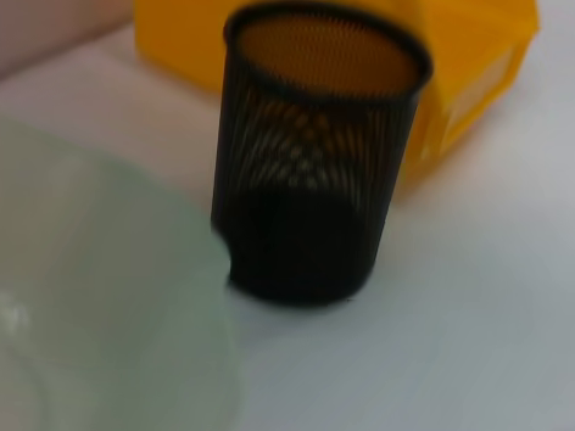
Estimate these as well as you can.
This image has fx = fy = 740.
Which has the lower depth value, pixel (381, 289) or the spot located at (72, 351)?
spot located at (72, 351)

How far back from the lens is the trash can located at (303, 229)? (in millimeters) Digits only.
304

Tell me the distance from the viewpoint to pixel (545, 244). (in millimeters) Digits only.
388

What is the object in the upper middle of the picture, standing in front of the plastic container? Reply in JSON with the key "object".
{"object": "black mesh pen holder"}

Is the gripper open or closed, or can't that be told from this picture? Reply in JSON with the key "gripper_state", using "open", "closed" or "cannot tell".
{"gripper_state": "cannot tell"}

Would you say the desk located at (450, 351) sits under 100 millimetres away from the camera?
no

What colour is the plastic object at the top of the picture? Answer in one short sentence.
It is yellow-orange.

